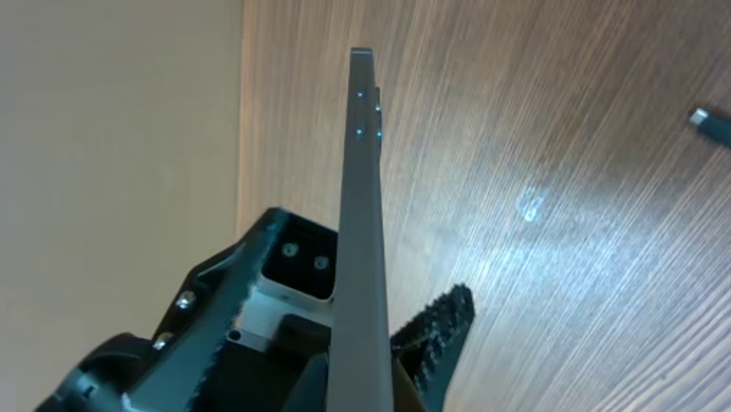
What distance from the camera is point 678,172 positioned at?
0.293 metres

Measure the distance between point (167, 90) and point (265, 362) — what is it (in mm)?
419

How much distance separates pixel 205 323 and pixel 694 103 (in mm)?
292

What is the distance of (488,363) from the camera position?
454mm

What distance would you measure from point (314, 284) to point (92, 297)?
477mm

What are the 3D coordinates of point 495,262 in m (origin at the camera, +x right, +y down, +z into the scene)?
(0.114, 0.050, 0.410)

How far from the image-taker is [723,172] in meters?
0.277

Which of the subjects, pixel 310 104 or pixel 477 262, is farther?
pixel 310 104

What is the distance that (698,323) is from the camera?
314 mm

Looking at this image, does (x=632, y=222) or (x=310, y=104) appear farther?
(x=310, y=104)

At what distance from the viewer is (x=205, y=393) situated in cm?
16.7

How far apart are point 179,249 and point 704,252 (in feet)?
1.959

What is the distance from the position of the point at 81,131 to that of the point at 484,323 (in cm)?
44.4

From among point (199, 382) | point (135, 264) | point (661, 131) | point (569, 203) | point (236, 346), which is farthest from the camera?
point (135, 264)

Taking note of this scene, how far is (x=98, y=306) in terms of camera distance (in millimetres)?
599

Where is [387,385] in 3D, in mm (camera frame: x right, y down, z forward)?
(3, 26, 69)

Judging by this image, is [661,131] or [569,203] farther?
[569,203]

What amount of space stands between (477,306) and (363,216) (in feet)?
1.219

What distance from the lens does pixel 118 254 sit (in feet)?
1.899

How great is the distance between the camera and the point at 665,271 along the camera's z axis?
0.317m

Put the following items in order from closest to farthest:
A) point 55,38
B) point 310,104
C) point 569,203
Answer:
1. point 569,203
2. point 55,38
3. point 310,104

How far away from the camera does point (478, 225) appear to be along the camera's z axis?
1.346ft

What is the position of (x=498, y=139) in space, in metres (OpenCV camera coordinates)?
(0.105, -0.053, 0.369)
